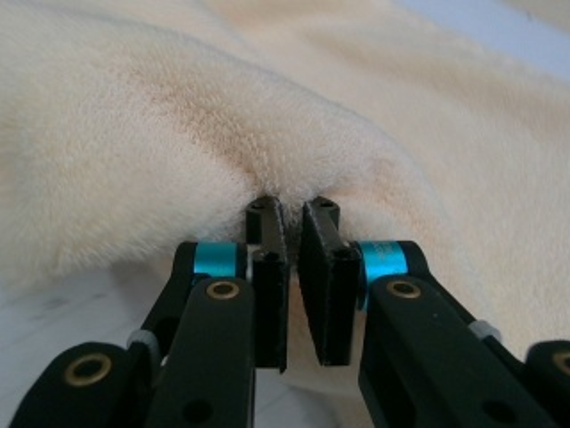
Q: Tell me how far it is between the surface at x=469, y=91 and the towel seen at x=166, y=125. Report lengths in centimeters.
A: 18.6 cm
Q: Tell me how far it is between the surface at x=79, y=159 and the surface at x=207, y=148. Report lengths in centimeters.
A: 4.6 cm
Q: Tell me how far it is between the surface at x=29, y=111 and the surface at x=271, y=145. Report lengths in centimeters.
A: 9.8 cm
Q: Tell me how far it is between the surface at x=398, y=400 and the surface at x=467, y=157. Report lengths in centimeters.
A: 17.4 cm
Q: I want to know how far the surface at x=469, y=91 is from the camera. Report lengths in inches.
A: 9.4 in
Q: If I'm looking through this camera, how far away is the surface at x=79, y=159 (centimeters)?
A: 13.1 cm
